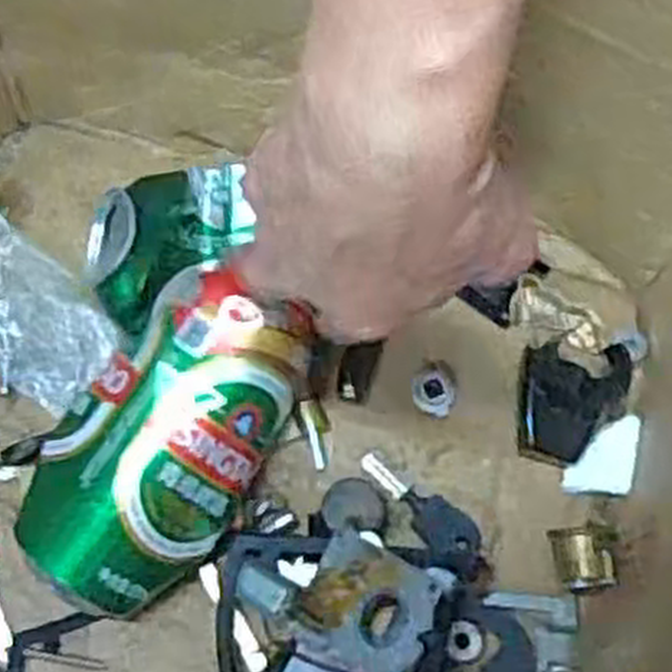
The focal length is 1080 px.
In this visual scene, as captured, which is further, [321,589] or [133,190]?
[133,190]

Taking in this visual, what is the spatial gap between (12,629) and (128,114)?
0.901ft

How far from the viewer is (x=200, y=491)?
47.5 cm

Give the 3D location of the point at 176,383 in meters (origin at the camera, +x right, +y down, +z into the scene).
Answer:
(-0.069, 0.021, 0.466)

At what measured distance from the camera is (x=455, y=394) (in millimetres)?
542

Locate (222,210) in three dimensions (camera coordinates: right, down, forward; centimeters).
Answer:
(-5.8, -6.3, 54.5)

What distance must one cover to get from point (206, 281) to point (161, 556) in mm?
123

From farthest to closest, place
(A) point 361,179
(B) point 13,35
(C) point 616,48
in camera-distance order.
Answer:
(B) point 13,35
(C) point 616,48
(A) point 361,179

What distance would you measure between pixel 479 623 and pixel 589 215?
0.194m

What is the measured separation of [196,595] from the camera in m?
0.518

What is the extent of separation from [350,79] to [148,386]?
218 mm

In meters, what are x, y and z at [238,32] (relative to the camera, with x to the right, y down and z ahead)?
(-0.046, -0.144, 0.505)

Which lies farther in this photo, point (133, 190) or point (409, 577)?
point (133, 190)

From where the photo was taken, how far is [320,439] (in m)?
0.529

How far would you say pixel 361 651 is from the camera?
462mm

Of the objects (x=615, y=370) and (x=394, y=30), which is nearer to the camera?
(x=394, y=30)

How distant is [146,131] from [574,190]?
0.232 metres

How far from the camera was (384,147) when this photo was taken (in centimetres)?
29.5

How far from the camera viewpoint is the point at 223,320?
47.2 centimetres

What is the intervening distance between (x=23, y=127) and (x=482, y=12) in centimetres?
38.8

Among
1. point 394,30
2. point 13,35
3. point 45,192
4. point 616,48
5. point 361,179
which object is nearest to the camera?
point 394,30

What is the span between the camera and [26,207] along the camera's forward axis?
1.869ft

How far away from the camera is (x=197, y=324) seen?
18.57 inches
